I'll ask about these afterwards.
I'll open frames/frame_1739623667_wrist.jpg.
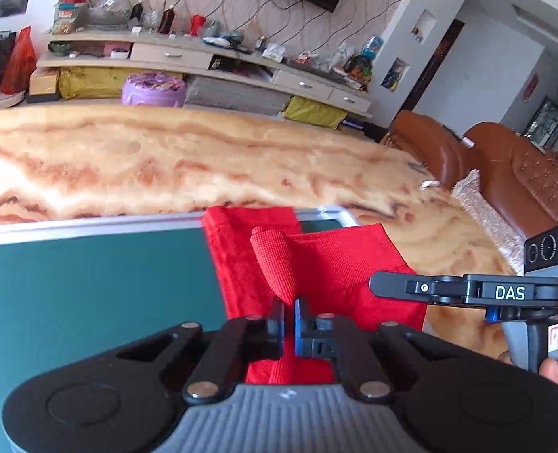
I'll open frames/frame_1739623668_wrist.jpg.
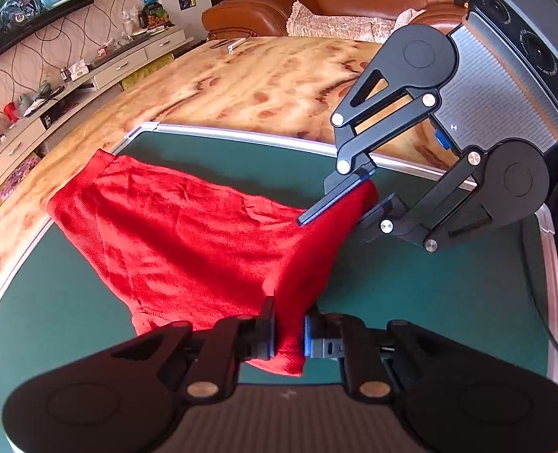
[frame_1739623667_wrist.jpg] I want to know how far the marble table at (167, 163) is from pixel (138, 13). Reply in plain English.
The straight-line distance between the marble table at (167, 163) and pixel (138, 13) is 1.596 m.
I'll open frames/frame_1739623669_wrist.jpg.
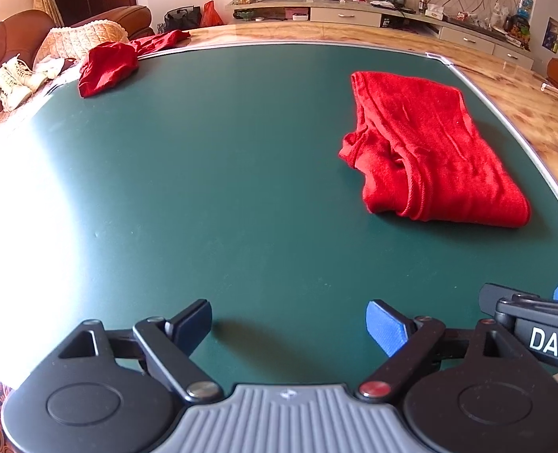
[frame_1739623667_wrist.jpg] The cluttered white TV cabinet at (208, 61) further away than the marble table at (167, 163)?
Yes.
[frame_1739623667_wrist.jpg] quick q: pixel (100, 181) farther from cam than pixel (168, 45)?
No.
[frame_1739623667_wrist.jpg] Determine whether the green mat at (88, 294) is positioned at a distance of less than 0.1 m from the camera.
No.
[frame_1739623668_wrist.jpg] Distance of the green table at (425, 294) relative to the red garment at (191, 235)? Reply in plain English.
The red garment at (191, 235) and the green table at (425, 294) are 0.200 m apart.
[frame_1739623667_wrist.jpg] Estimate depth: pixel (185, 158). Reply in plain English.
Pixel (185, 158) has a depth from the camera of 0.372 m.
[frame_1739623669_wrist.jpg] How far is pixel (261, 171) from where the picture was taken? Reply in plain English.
In camera coordinates, pixel (261, 171) has a depth of 0.246 m.
